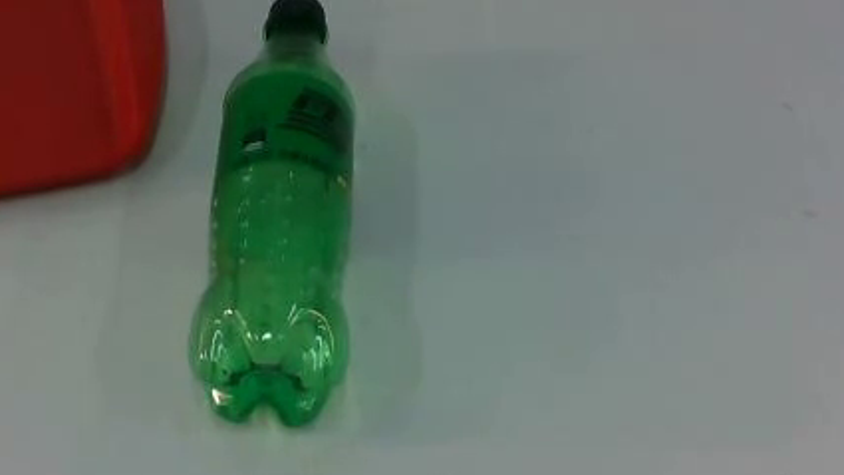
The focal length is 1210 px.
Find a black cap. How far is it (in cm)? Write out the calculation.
Pixel: (296, 12)
Edges: (269, 15), (325, 18)
Apparent span = √((325 − 269)² + (18 − 15)²) = 56 px
True span ≈ 2.7 cm
Depth = focal length × true span ÷ apparent span = 1210 × 2.7 ÷ 56 = 58.3 cm
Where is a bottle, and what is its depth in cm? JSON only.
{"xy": [271, 324], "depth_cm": 45.4}
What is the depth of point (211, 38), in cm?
65.4
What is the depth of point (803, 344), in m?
0.498
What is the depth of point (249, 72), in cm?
54.7
